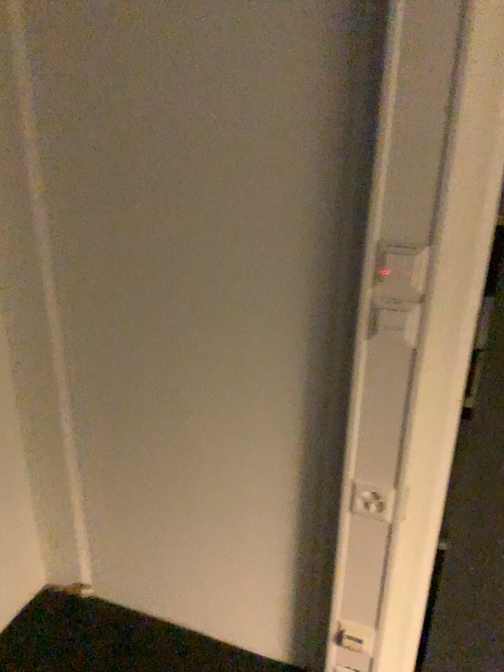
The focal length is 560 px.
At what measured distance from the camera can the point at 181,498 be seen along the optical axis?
58.2 inches

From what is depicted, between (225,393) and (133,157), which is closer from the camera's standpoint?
(133,157)

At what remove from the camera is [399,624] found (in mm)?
1357

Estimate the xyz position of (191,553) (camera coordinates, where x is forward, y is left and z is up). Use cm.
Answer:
(154, 16, -62)

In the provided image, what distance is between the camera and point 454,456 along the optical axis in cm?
126

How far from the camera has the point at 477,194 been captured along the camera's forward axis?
3.15 ft

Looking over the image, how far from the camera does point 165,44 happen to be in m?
1.08

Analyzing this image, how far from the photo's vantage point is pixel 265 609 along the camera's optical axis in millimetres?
1512

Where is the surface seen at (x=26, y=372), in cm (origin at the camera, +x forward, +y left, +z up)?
(149, 60, -12)

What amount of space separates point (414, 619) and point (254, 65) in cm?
131

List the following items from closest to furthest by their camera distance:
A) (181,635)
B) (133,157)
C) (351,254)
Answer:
(351,254), (133,157), (181,635)

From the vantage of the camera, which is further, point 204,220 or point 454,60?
point 204,220

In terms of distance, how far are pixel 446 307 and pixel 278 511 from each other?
26.4 inches

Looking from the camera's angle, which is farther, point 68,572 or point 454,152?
point 68,572

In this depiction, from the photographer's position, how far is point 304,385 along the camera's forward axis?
1230mm

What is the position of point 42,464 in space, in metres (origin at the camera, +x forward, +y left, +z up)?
(1.59, 0.59, -0.39)

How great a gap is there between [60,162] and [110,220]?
0.17 meters

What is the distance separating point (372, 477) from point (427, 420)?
0.16 m

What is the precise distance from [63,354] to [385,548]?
0.91m

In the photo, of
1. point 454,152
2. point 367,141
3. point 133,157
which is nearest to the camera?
point 454,152

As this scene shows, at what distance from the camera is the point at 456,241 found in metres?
0.99

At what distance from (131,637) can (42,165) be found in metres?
1.33

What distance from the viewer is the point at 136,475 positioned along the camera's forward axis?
1505 millimetres
